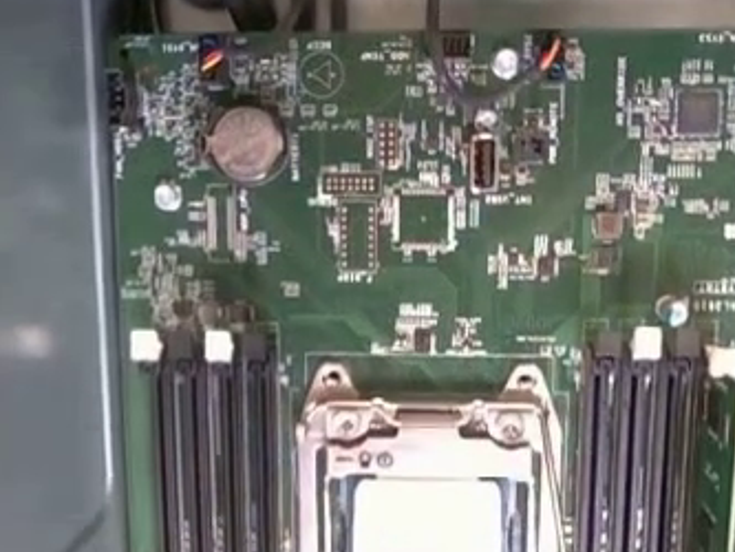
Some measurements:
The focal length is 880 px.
distance from camera to point 281,104: 24.4 cm
depth of point 318,93: 24.3 cm
real distance point 371,85 to point 627,436: 12.1 cm
point 80,96 distance from lens: 23.4 cm
